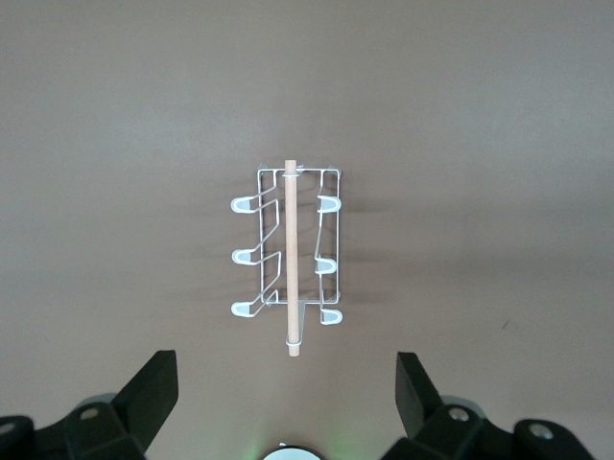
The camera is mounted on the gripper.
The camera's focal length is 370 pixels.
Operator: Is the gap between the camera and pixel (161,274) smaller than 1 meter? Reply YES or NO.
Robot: YES.
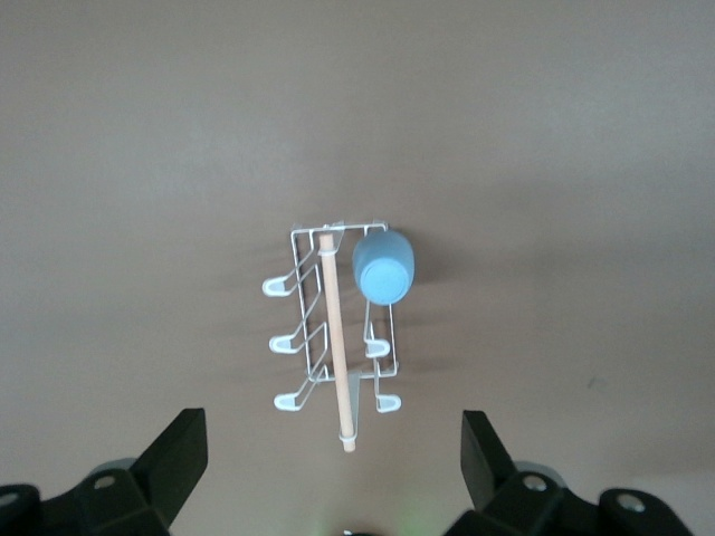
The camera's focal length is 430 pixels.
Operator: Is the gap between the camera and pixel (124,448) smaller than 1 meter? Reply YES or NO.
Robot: YES.
